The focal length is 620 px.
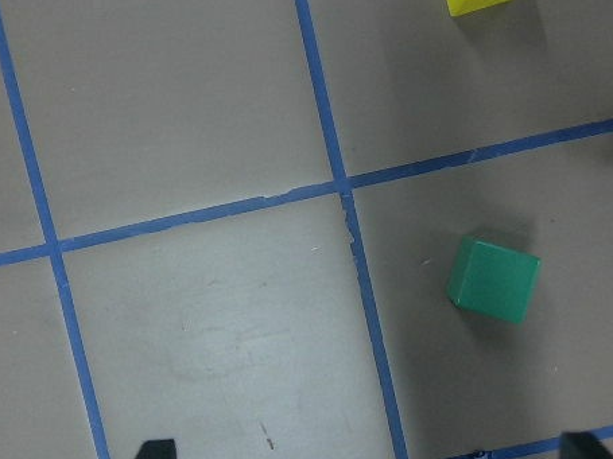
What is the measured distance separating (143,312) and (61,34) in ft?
0.753

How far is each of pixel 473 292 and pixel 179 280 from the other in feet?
0.749

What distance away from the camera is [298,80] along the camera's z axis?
1.591 feet

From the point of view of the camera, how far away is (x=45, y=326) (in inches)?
20.14

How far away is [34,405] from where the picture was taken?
0.517 m

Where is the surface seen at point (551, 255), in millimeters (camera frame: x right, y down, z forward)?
(191, 20, 485)

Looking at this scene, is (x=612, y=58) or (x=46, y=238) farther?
(x=46, y=238)

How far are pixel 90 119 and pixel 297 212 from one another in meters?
0.179

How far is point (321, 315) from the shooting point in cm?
49.9

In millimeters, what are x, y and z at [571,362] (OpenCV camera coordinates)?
(209, 105, 491)

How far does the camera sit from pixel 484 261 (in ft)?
1.437

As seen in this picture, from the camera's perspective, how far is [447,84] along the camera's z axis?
1.572 ft

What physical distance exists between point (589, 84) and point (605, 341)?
0.657ft

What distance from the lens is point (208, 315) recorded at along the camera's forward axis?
50.4 centimetres

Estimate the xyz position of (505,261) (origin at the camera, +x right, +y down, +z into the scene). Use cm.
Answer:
(14.0, 2.3, 43.7)

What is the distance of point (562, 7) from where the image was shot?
0.470 metres

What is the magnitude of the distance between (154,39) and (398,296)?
278 mm

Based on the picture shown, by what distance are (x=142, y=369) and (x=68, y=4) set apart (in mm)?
295

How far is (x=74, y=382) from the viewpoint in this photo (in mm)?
514
